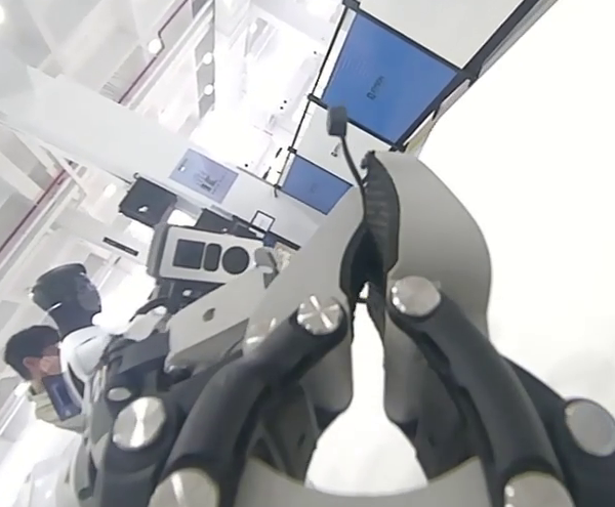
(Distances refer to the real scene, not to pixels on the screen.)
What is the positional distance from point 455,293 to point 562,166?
27.0 centimetres

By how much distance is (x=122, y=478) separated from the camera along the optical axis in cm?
7.8

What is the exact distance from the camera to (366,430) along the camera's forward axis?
0.457 meters

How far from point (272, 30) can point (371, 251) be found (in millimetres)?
5948

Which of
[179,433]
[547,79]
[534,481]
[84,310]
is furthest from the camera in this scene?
[84,310]

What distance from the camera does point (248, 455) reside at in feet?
0.253

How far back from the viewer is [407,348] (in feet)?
0.285

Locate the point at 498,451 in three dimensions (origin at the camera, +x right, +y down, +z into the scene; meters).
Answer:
(0.027, 0.027, 0.064)

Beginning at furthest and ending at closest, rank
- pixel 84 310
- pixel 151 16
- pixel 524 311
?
pixel 151 16 > pixel 84 310 > pixel 524 311

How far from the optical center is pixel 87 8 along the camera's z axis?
3.966 meters

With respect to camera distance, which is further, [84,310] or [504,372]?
[84,310]

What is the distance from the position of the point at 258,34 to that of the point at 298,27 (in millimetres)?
487

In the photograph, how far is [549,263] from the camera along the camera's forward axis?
0.275m

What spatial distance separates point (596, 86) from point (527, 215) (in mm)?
114

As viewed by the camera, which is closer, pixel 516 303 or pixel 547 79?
pixel 516 303

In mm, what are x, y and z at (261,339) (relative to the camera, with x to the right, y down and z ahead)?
(-7, 15, 91)

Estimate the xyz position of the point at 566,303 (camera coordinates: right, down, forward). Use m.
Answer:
(0.150, 0.029, 0.245)

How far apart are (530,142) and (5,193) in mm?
5091

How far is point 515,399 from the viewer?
2.68 inches

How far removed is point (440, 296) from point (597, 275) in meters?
0.196

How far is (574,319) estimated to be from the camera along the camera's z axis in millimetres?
234

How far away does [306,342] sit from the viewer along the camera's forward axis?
8.7 centimetres
